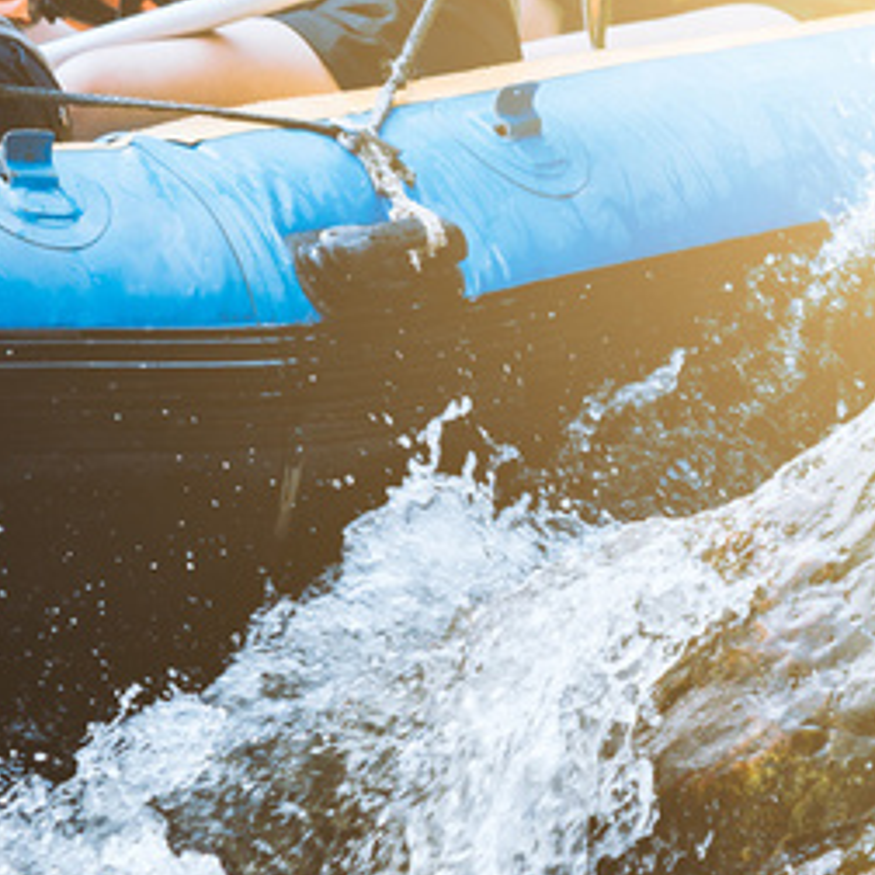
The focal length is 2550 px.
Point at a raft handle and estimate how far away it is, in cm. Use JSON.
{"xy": [380, 262], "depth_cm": 325.5}
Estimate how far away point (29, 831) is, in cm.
301.6
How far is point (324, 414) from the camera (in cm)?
323.2
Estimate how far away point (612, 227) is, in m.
3.495
